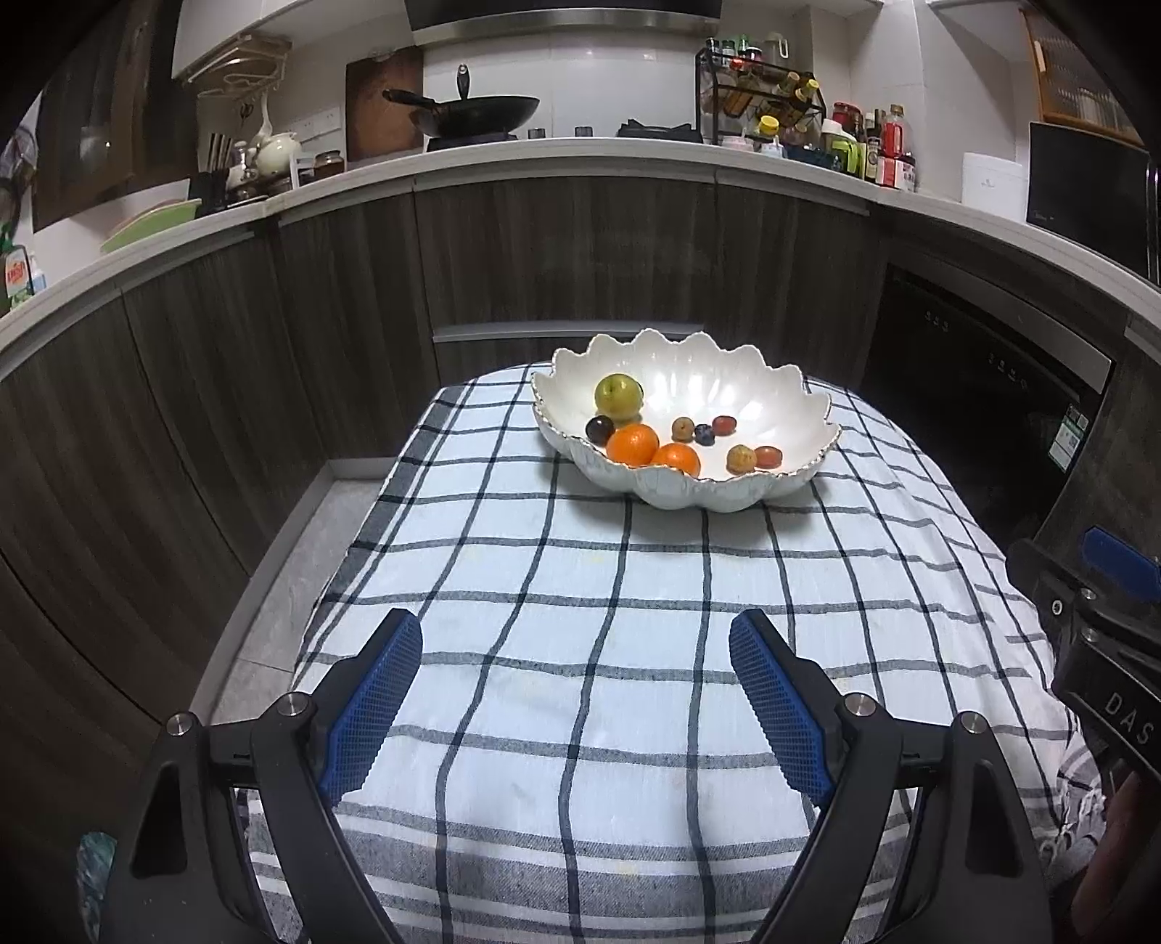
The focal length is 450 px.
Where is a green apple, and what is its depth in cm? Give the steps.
Position in the image: (618, 398)
Edge pixels: (596, 386), (641, 407)
Size in the image = √((641 - 596)² + (407 - 386)²) = 50 px
Real size ≈ 4.8 cm
Depth = focal length · real size / size in the image = 450 · 4.8 / 50 = 43.2 cm
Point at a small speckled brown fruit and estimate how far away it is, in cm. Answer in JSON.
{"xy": [739, 460], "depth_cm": 37.2}
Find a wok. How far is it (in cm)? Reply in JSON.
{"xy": [473, 116], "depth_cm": 72.2}
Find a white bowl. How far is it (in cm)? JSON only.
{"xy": [691, 378], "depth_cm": 48.8}
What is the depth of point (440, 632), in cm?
26.5
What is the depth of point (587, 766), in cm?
19.9
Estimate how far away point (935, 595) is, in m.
0.260
